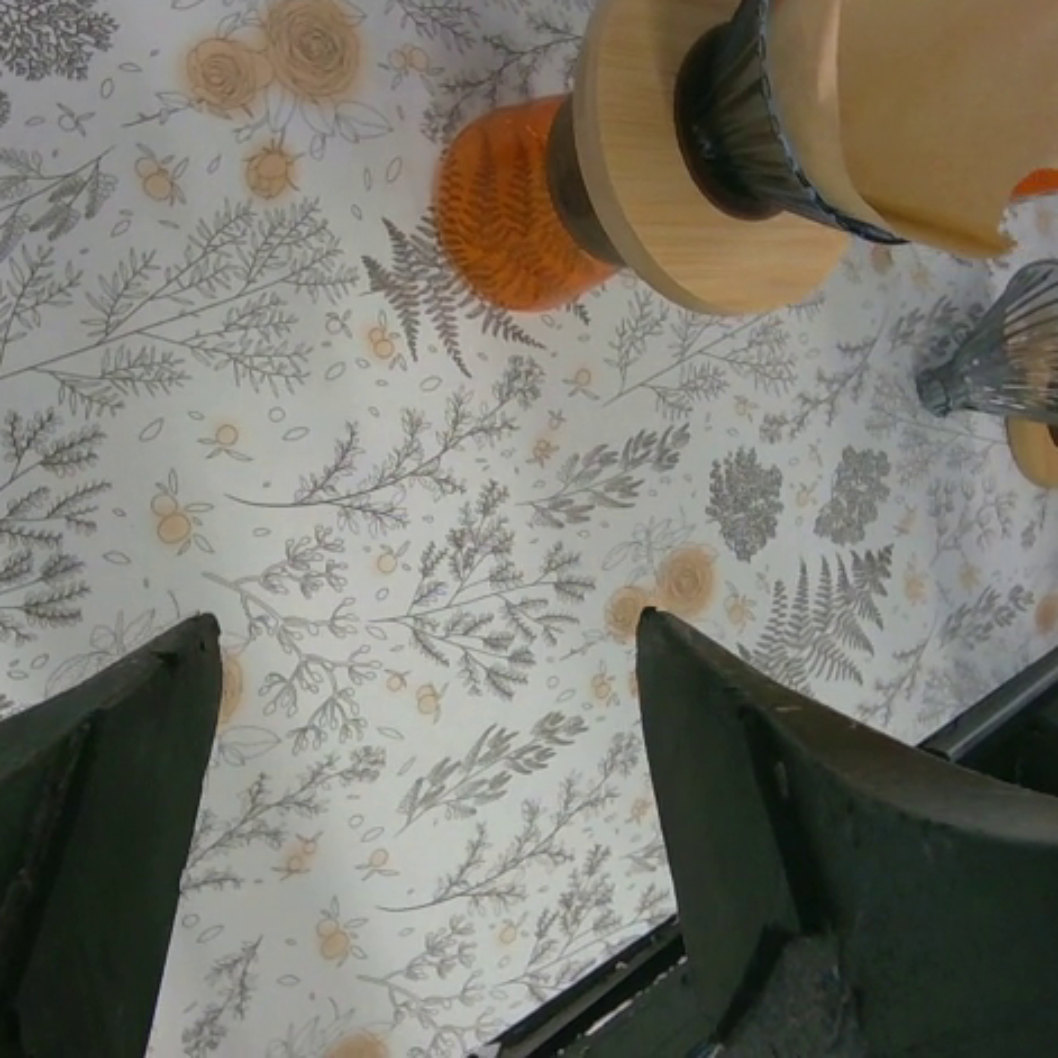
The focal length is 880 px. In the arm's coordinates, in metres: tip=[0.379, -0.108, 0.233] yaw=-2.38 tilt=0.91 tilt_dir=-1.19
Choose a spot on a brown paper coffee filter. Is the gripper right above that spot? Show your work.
Brown paper coffee filter: at (951, 68)
Going straight down, the gripper lands at: (186, 546)
Gap right in the picture ≈ 0.169 m
Gap up in the picture ≈ 0.140 m
Picture right, in the arm's axes = (cos(yaw), sin(yaw)) = (cos(-2.38), sin(-2.38)) = (-0.724, -0.690)
Picture up, in the arm's axes = (-sin(yaw), cos(yaw)) = (0.690, -0.724)
Move = gap right * picture right + gap up * picture up = 0.169 * (-0.724, -0.690) + 0.140 * (0.690, -0.724) = (-0.026, -0.218) m
Target = tip + move = (0.379, -0.108) + (-0.026, -0.218) = (0.353, -0.326) m
Length of the move = sqrt((-0.026)^2 + (-0.218)^2) = 0.220 m
Lined up (within 0.02 m)? 0.220 >= 0.02, so no
